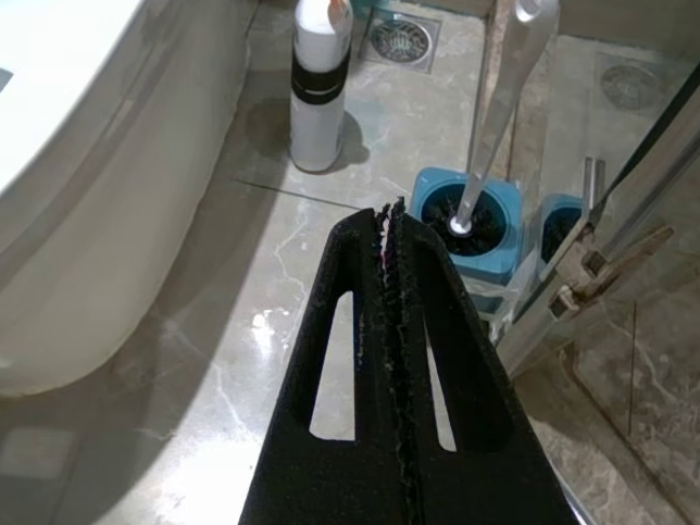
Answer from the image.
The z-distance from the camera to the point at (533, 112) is 33.5 inches.
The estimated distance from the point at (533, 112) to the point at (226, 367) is 18.5 inches.
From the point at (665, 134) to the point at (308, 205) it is 20.0 inches.
